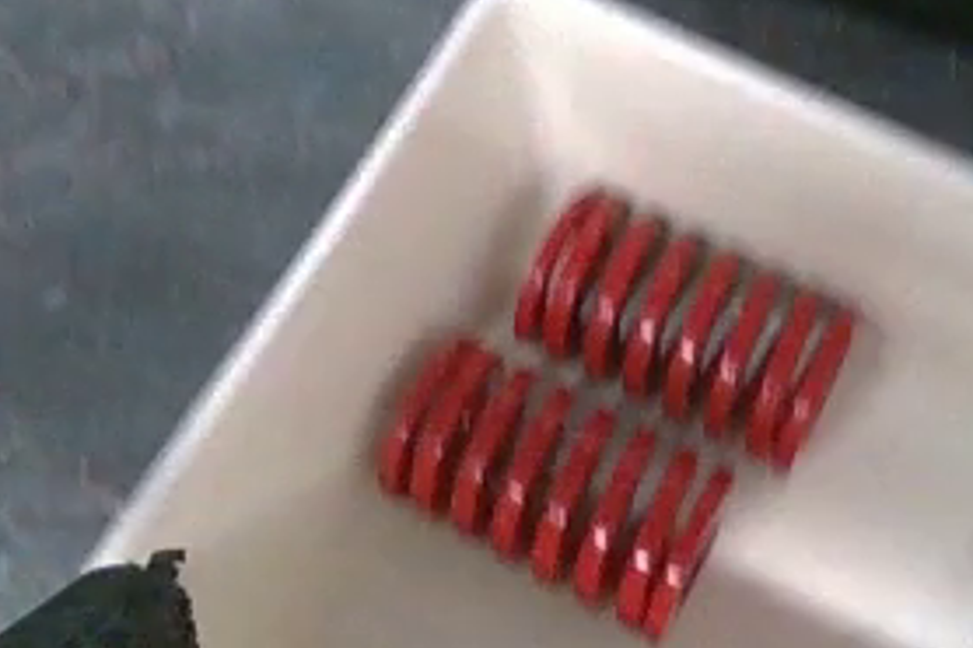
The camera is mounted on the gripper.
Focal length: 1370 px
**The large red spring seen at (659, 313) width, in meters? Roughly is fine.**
0.03 meters

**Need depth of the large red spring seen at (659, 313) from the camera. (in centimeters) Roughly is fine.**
22 centimeters

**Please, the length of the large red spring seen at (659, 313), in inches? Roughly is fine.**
2 inches

